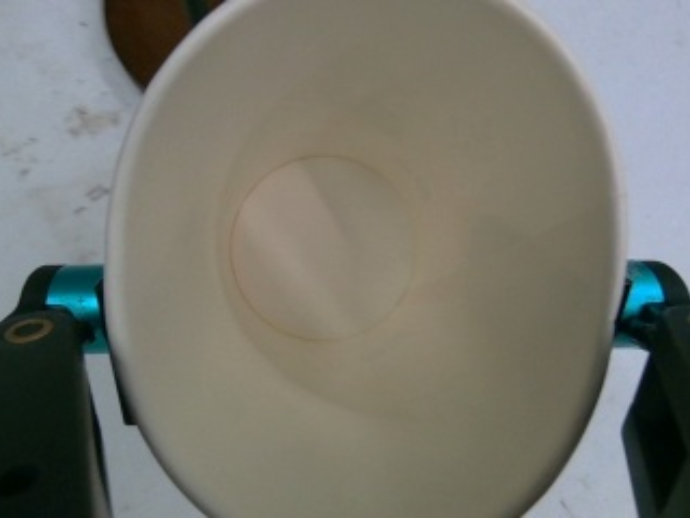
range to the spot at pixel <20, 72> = 18.0 cm
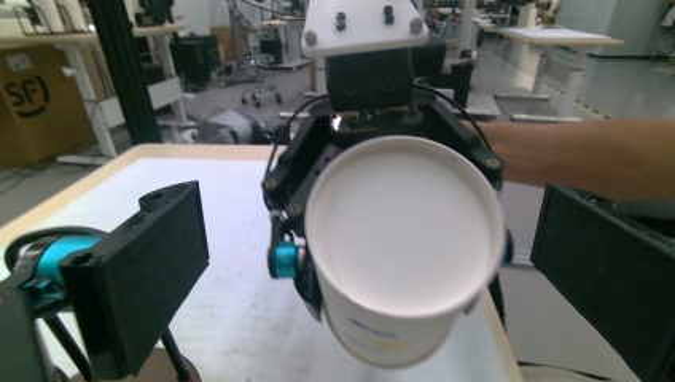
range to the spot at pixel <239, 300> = 30.8 cm
